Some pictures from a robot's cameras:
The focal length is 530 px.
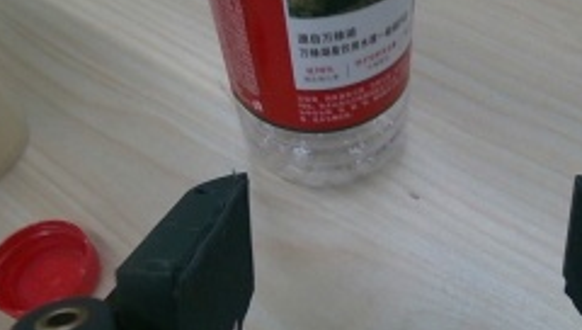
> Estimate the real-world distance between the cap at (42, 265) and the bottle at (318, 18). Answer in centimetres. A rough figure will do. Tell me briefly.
They're about 13 cm apart.
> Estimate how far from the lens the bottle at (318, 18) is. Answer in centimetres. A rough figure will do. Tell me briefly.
Its depth is about 14 cm.
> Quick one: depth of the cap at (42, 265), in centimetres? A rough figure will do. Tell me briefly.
I'd say 19 cm.
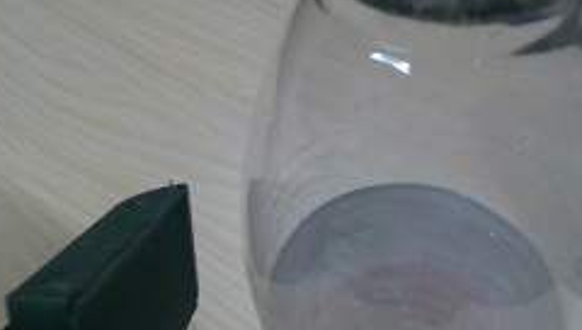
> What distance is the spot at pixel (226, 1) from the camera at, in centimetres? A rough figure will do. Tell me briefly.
It's roughly 42 cm from the lens.
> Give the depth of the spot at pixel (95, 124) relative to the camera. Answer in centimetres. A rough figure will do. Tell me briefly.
It's 34 cm away.
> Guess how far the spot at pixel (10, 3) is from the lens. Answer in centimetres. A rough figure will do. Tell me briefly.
That's 44 cm.
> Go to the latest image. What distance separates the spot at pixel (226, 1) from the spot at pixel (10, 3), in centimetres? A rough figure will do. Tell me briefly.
They're about 17 cm apart.
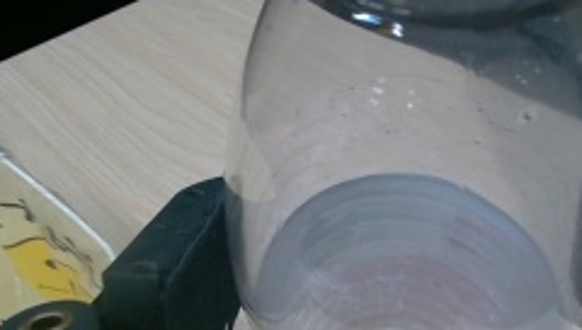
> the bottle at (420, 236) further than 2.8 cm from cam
Yes.
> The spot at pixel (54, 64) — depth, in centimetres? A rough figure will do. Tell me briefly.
That's 53 cm.
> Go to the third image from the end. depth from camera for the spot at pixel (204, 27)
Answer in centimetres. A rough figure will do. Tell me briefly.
The depth is 26 cm.
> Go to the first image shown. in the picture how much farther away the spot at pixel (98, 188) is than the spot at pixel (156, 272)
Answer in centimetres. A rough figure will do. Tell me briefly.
Estimated 14 cm.
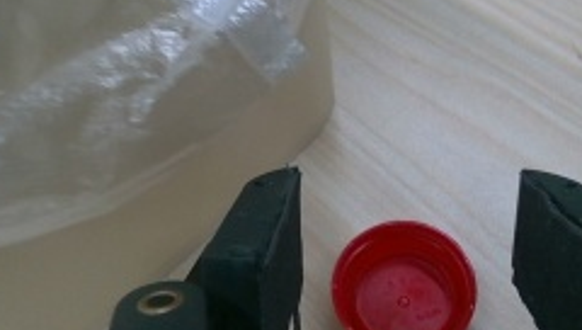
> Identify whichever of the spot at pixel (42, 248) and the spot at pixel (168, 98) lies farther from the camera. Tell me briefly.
It's the spot at pixel (42, 248).
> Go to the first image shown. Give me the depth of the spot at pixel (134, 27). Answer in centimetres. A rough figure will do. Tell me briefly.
The spot at pixel (134, 27) sits about 27 cm away.
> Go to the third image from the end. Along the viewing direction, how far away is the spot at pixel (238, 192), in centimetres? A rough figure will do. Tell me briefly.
Estimated at 30 cm.
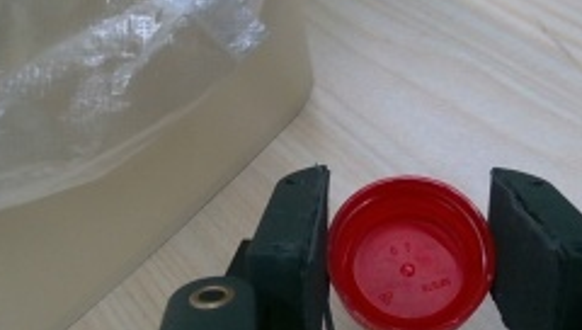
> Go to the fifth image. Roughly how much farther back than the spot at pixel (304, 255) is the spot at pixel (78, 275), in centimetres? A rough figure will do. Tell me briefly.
Something like 7 cm.
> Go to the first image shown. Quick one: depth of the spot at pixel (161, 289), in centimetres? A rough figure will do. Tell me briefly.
It's about 7 cm away.
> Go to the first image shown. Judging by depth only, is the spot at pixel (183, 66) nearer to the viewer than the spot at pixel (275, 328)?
No.
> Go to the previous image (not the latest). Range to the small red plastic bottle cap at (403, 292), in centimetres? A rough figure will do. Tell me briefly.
I'd say 12 cm.
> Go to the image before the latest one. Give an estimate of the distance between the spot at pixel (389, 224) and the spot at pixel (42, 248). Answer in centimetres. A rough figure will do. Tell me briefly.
I'd say 7 cm.
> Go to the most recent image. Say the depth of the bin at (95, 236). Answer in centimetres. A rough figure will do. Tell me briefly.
It's 14 cm away.
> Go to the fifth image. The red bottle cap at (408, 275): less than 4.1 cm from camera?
No.
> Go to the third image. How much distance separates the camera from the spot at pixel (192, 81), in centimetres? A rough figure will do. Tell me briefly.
Its depth is about 50 cm.
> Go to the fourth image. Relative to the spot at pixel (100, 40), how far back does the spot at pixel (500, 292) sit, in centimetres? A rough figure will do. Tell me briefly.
About 4 cm further away.
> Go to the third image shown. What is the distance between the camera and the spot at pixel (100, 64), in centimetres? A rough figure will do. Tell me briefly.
Estimated at 53 cm.
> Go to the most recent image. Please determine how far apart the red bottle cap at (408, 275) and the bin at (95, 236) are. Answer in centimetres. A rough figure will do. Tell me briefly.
Best guess: 8 cm.
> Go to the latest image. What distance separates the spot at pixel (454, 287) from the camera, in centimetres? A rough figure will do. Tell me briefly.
9 cm or so.
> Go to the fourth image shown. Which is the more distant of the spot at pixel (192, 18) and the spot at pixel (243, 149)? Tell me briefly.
The farther one is the spot at pixel (243, 149).
